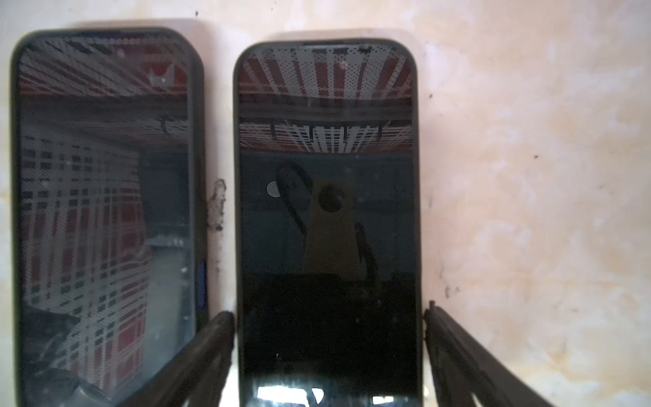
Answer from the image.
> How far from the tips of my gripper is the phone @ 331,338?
Approx. 4 mm.
